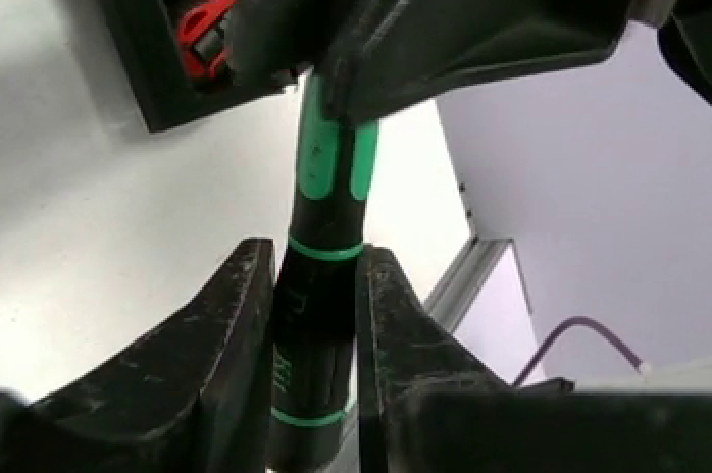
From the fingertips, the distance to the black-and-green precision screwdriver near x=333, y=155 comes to 27 mm.
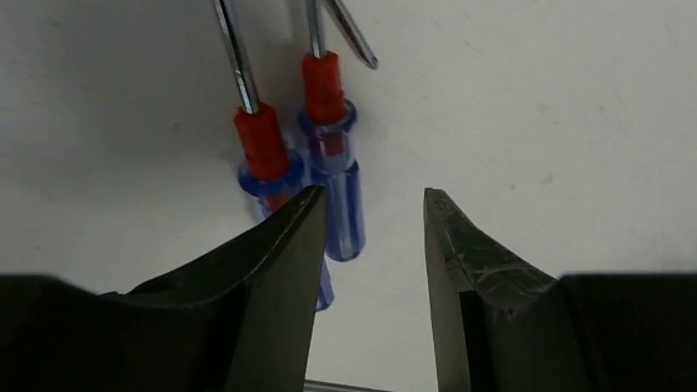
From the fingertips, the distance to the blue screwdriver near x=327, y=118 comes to 34 mm.
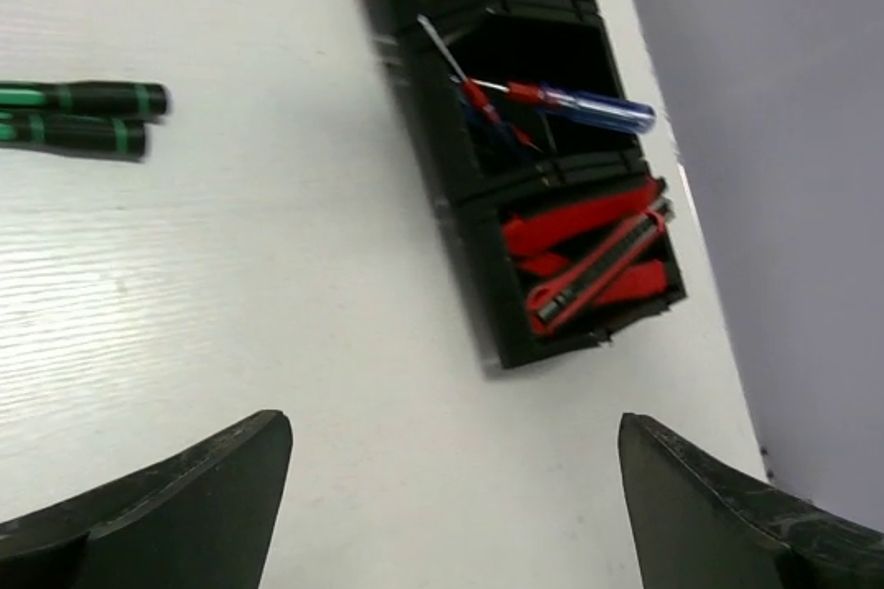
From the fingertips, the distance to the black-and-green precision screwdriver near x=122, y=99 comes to 282 mm.
